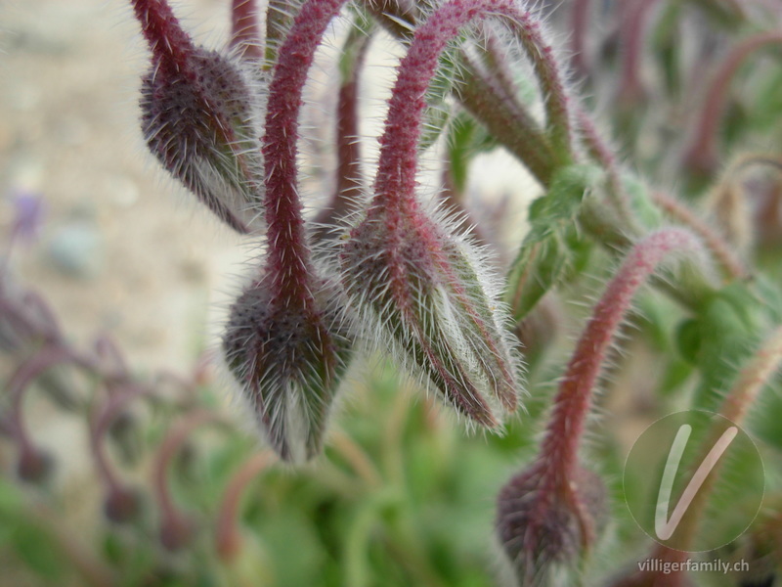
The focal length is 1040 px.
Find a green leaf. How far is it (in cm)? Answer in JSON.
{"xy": [550, 240], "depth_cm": 7.6}
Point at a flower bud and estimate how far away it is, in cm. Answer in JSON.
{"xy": [432, 308], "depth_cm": 6.3}
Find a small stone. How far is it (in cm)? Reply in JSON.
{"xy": [77, 250], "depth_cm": 22.4}
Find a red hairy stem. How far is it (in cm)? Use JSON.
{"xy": [598, 347], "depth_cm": 6.9}
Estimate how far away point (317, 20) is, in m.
0.060
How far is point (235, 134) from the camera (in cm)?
6.7
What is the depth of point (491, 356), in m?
0.065
